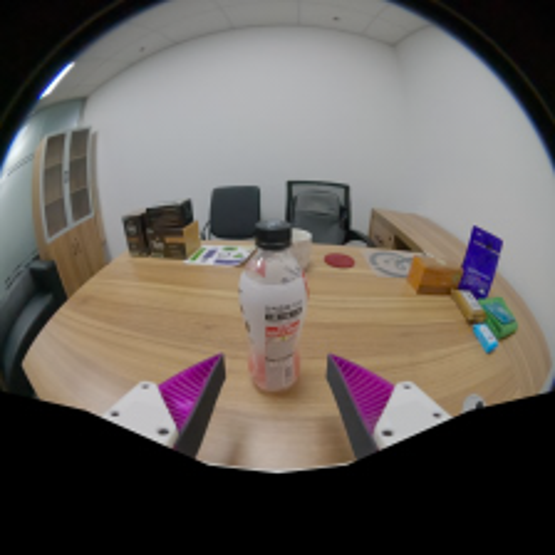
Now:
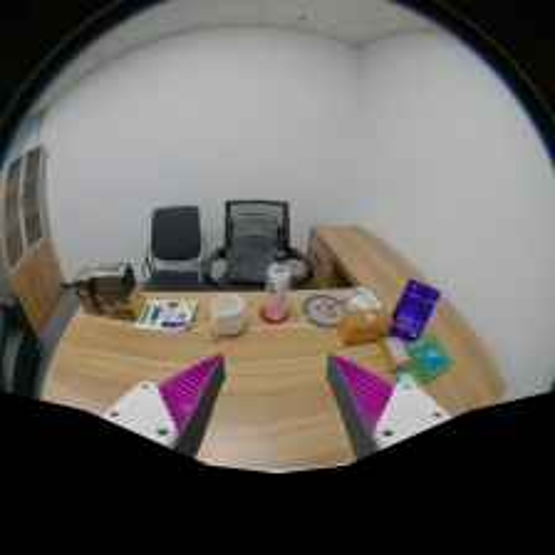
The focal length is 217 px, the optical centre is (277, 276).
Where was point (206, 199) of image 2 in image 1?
[266, 183]
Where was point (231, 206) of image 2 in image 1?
[293, 186]
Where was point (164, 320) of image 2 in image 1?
[218, 259]
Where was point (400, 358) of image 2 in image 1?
[475, 307]
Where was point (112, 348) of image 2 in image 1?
[152, 279]
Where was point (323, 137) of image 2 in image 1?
[377, 128]
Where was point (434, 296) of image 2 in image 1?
[498, 245]
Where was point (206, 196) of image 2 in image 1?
[266, 182]
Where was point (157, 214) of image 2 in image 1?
[216, 193]
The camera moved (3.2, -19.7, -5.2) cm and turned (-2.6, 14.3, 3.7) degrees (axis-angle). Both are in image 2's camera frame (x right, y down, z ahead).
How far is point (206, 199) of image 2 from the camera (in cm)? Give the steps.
Match in image 1: (266, 183)
Lens distortion: too large to triangulate
Estimated depth ≈ 157.9 cm
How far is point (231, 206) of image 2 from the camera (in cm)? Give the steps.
Match in image 1: (293, 186)
Lens distortion: too large to triangulate
Estimated depth ≈ 132.9 cm
